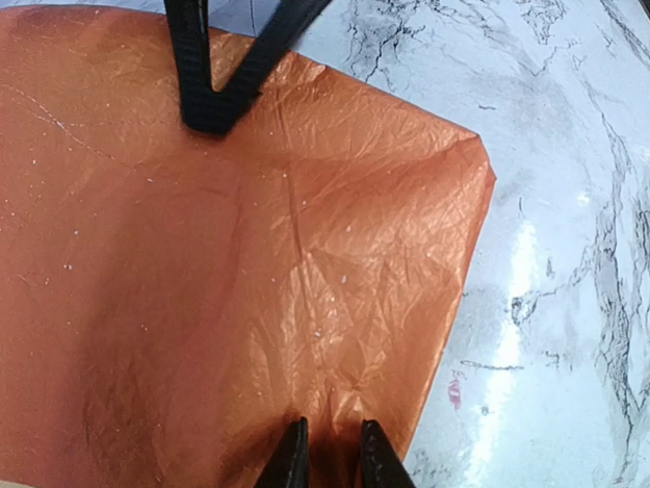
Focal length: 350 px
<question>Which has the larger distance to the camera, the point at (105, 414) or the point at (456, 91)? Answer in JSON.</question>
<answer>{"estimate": "point at (456, 91)"}</answer>
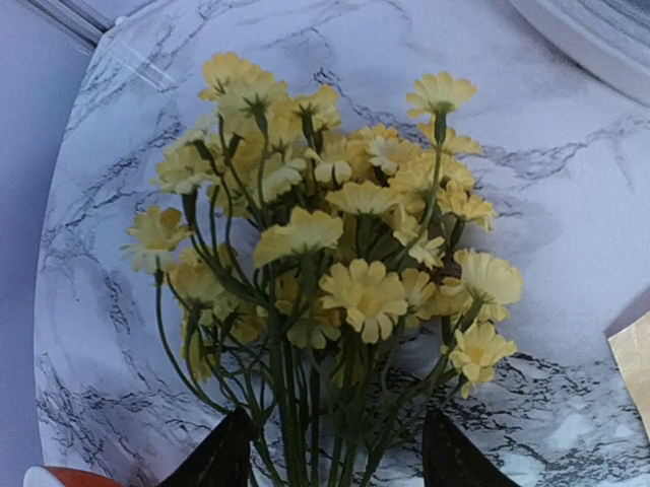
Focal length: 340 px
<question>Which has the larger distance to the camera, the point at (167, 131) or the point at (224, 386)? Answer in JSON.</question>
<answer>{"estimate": "point at (167, 131)"}</answer>
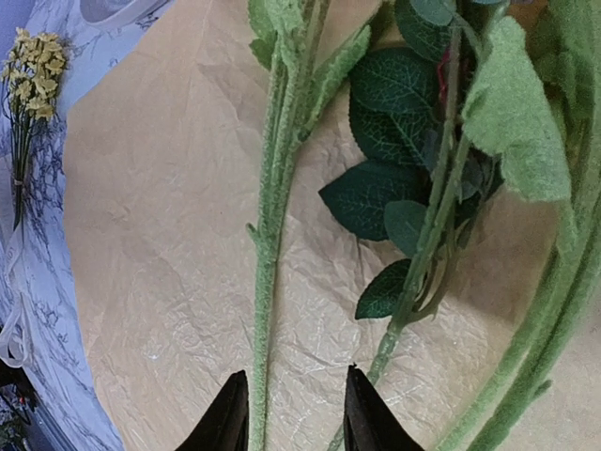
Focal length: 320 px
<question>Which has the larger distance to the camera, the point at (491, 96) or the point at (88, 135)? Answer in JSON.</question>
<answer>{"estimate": "point at (88, 135)"}</answer>
